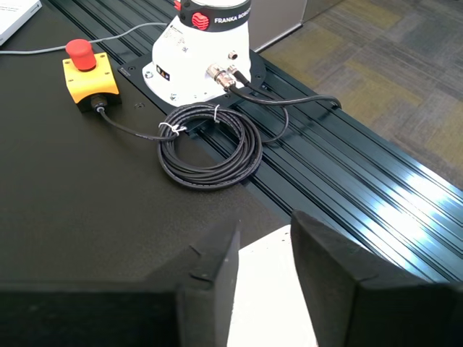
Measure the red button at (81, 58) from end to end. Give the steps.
Physical span ≈ 4.6 cm
Edges: (76, 40), (85, 70)
Span in pixels = sqrt((85 - 76)^2 + (70 - 40)^2) = 31 px
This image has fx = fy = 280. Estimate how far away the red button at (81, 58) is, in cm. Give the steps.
Distance from the camera = focal length * physical span / span in pixels = 280 * 4.6 / 31 = 41.5 cm
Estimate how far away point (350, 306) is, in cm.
6.0
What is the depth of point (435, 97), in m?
1.83
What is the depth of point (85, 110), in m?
0.48
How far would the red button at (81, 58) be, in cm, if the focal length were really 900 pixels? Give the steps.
Distance from the camera = focal length * physical span / span in pixels = 900 * 4.6 / 31 = 133.5 cm
